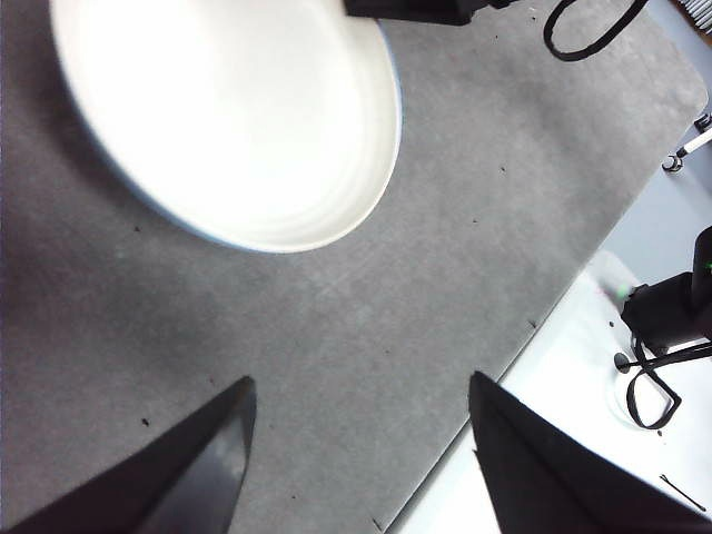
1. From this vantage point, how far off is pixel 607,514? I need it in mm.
67mm.
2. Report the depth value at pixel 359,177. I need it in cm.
34.1cm.
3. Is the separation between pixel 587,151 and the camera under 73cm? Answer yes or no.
Yes.
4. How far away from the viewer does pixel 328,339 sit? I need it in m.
0.360m.
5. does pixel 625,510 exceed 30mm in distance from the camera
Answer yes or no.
Yes.
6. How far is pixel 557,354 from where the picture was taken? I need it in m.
0.450m.
